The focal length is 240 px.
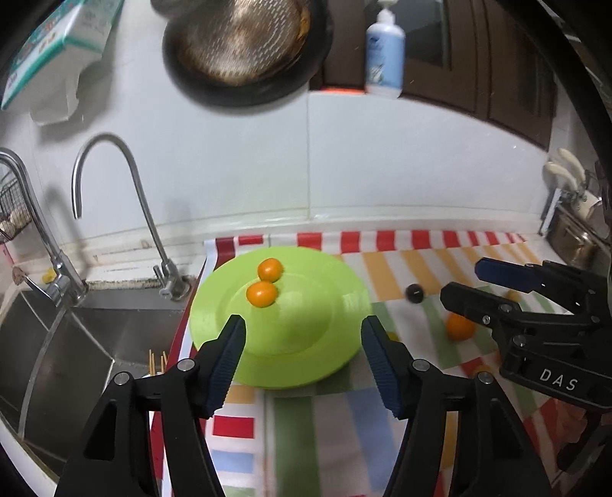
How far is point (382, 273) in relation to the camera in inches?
13.44

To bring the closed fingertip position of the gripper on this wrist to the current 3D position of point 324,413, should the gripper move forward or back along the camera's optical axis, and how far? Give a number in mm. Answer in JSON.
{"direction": "forward", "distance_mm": 57}

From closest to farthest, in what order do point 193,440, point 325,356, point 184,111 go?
1. point 193,440
2. point 325,356
3. point 184,111

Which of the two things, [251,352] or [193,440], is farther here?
[251,352]

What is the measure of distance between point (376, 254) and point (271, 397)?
27.7 cm

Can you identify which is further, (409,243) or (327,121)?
(409,243)

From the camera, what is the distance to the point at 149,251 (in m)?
0.374

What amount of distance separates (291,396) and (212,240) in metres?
0.275

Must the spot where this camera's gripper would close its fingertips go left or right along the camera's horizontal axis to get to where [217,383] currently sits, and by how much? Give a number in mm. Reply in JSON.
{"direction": "left", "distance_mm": 32}

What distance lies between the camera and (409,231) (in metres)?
0.399

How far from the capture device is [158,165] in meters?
0.299

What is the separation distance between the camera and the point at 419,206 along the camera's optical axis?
0.393 m

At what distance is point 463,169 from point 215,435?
544 millimetres

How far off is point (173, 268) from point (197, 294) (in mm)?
69

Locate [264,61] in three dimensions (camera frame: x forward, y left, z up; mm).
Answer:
(201, 45, 233)

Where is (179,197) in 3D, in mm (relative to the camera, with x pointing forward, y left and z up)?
(339, 202, 103)

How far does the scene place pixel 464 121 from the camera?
0.287 m

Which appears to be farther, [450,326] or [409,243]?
[409,243]

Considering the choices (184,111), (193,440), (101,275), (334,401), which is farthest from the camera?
(101,275)

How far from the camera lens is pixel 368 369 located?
22.2 cm

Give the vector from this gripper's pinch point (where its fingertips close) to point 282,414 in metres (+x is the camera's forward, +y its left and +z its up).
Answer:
(0.056, 0.019, -0.112)

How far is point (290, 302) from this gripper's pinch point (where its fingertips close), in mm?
168

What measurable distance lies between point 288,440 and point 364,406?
80 mm

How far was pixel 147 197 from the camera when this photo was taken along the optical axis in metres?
0.329

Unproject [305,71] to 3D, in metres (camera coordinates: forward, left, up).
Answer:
(0.227, -0.003, 0.238)

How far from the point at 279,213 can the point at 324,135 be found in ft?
0.475

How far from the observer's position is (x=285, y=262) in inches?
13.57
